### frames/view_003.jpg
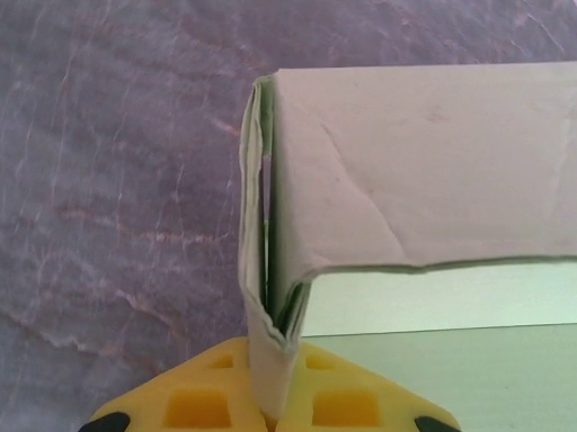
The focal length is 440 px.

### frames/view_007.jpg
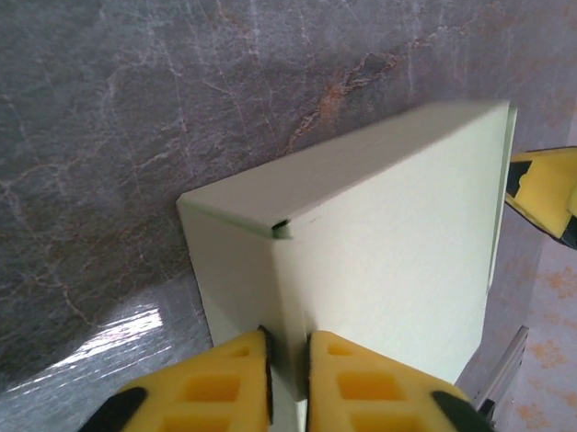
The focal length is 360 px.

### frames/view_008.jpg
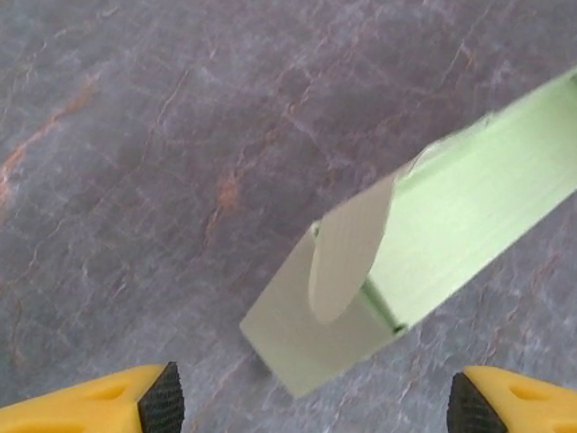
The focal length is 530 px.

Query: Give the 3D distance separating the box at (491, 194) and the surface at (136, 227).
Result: 0.177 m
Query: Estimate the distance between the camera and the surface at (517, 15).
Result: 0.377 m
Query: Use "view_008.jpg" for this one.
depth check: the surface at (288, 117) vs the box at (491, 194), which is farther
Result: the surface at (288, 117)
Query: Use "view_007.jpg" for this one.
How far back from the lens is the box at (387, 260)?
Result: 0.109 m
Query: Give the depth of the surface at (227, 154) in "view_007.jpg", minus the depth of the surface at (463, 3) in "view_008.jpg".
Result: -0.265 m
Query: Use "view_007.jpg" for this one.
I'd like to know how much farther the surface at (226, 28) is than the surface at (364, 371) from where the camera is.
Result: 0.029 m
